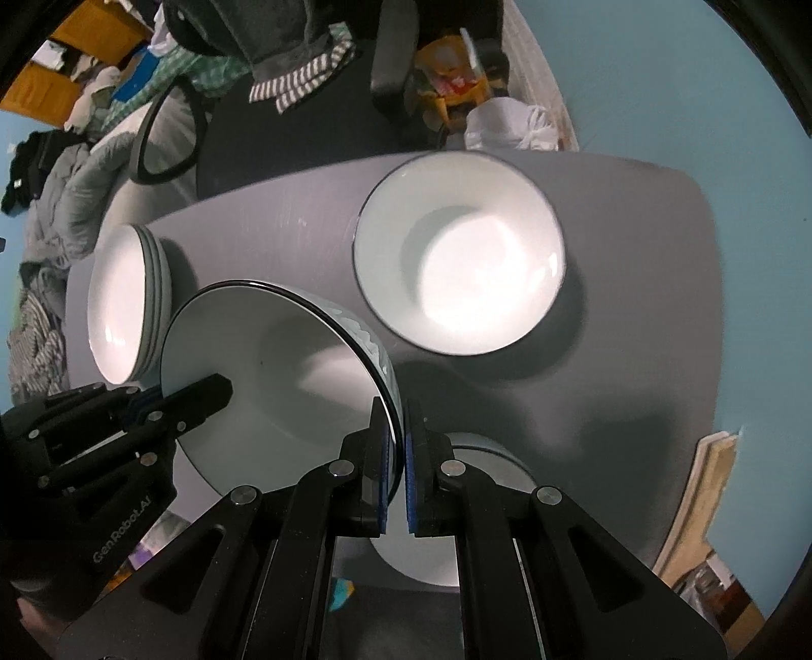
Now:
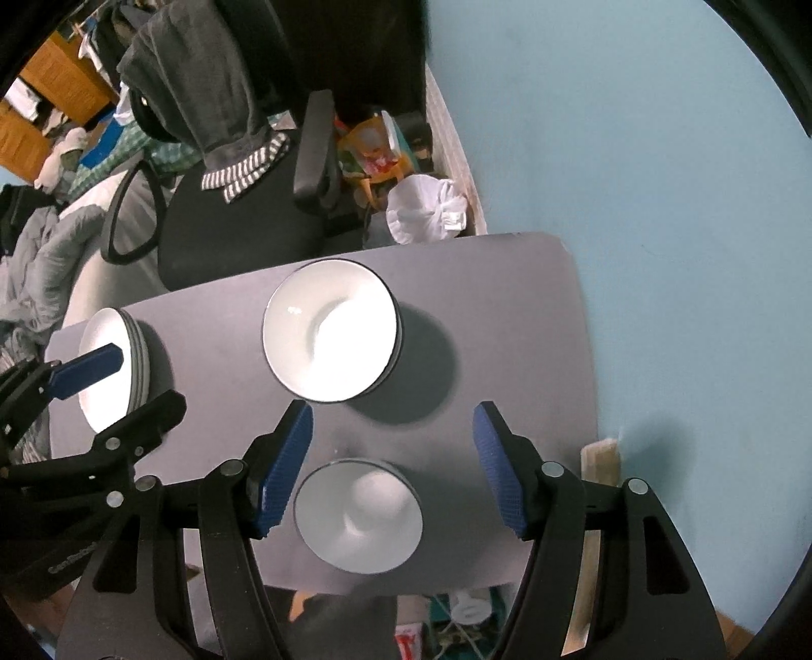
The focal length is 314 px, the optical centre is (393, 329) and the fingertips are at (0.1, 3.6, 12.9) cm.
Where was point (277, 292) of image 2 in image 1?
[377, 192]
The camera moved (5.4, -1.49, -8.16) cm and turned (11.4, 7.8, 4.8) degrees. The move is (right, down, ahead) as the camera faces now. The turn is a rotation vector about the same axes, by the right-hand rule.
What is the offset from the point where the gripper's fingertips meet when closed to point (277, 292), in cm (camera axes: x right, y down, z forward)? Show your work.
In image 1: (377, 192)
Lens distortion: too large to triangulate
Depth ≈ 23.3 cm
Right of the camera ≈ -9.0 cm
Down from the camera ≈ -2.9 cm
Offset = (right, down, depth) - fingertips = (-9.0, -2.9, 23.3) - (0.1, 3.6, 12.9) = (-9.1, -6.5, 10.4) cm
Would the fingertips close on that exact spot? no
